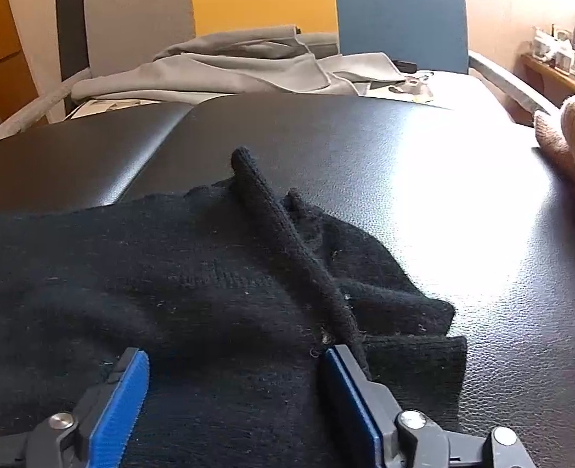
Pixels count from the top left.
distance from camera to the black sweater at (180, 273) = 6 in.
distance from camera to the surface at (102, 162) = 12 in.
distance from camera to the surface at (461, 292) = 7 in.
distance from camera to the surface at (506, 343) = 6 in.
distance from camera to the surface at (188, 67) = 27 in.
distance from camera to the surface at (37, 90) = 45 in.
